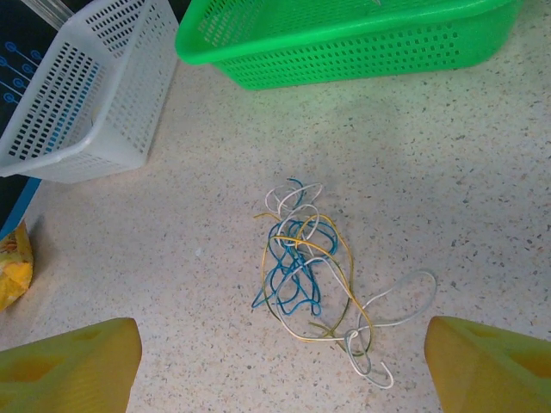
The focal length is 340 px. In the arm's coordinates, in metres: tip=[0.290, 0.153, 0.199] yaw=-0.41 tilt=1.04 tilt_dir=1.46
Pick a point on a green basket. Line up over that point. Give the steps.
Green basket: at (344, 44)
Going straight down, the gripper lands at: (400, 372)
Gap right in the image ≈ 0.012 m, after correcting for the viewing angle (in raw pixels, the point is left of the landing spot)
Gap up in the image ≈ 0.265 m
Image right, in the arm's axes = (cos(yaw), sin(yaw)) = (cos(-0.41), sin(-0.41)) = (0.917, -0.399)
Image up, in the arm's axes = (-sin(yaw), cos(yaw)) = (0.399, 0.917)
Move = gap right × image right + gap up × image up = 0.012 × (0.917, -0.399) + 0.265 × (0.399, 0.917) = (0.117, 0.238) m
Target = tip + move = (0.290, 0.153) + (0.117, 0.238) = (0.407, 0.391) m
Distance to move = √(0.117² + 0.238²) = 0.265 m
Lined up already (within 0.02 m)? 0.265 ≥ 0.02, so no
